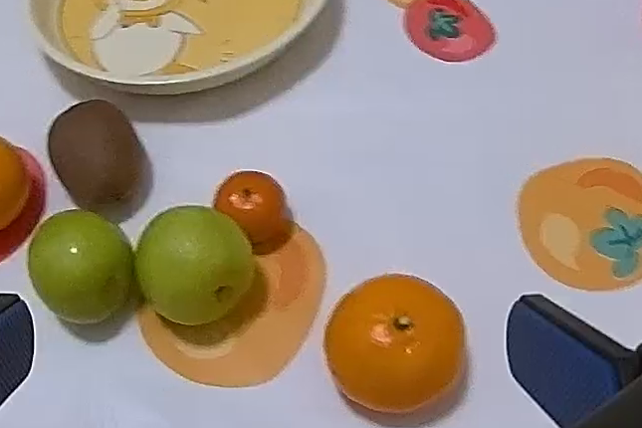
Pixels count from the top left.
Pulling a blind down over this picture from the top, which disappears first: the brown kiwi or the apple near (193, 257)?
the brown kiwi

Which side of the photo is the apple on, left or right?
left

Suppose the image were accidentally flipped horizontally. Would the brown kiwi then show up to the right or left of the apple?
right

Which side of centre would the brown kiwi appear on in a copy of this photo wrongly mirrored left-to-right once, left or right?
right

